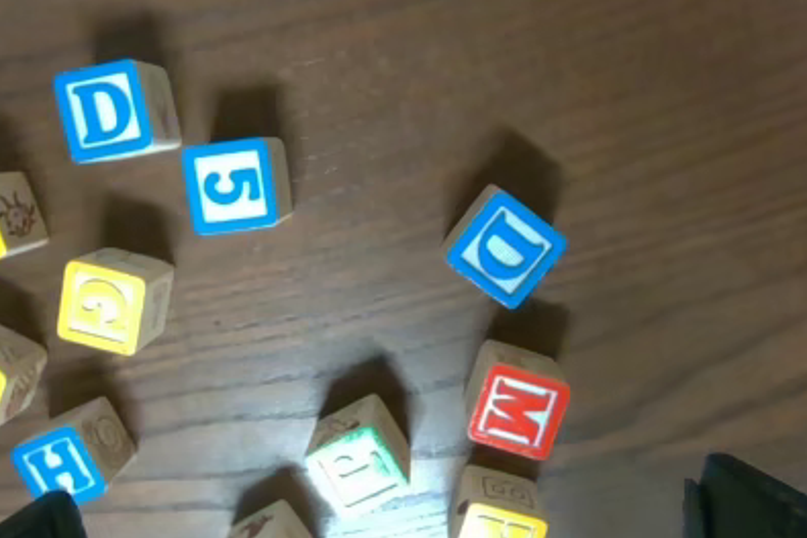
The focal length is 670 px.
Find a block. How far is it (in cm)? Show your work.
Position in the image: (503, 246)
Endpoints: (462, 216), (541, 278)
Span in pixels = sqrt((541 - 462)^2 + (278 - 216)^2) = 100 px
Physical span ≈ 3.4 cm
Distance from the camera = focal length * physical span / span in pixels = 670 * 3.4 / 100 = 22.8 cm
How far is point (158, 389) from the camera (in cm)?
27.8
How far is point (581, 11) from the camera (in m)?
0.23
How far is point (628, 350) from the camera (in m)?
0.26
